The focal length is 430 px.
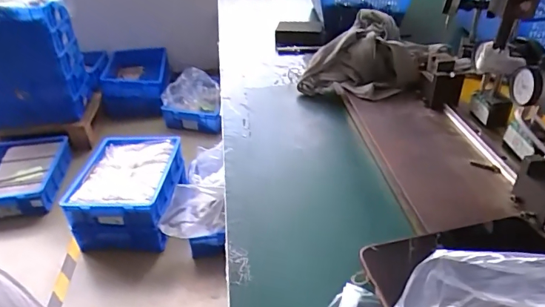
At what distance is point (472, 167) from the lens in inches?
18.91

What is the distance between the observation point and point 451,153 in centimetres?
50.4

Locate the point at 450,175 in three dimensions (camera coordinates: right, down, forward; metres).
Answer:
(0.195, 0.024, 0.470)

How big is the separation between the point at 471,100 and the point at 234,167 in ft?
1.072

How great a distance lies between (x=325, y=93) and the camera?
0.719 meters

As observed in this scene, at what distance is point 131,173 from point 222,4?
2.393 feet

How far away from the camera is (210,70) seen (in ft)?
7.847

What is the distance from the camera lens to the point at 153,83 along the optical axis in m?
2.465

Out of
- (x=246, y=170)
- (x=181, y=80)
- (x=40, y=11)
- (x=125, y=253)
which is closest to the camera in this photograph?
(x=246, y=170)

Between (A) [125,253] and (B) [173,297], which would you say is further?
(A) [125,253]

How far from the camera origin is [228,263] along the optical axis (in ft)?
1.335

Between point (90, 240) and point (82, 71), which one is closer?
point (90, 240)

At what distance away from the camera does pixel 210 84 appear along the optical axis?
7.958 feet

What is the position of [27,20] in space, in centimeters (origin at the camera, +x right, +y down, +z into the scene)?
(-109.5, -59.3, 191.2)

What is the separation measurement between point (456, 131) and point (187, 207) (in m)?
1.067

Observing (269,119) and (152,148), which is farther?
(152,148)

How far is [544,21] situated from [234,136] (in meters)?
0.495

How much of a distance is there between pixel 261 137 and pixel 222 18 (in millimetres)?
1247

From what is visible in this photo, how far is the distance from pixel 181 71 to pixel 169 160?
3.552ft

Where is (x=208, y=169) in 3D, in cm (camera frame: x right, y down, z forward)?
(-24.5, 6.1, 164.0)

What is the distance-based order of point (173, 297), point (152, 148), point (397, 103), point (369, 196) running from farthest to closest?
point (152, 148) → point (173, 297) → point (397, 103) → point (369, 196)

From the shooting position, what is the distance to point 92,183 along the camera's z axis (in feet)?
5.031

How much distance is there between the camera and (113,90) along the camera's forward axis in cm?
250.5
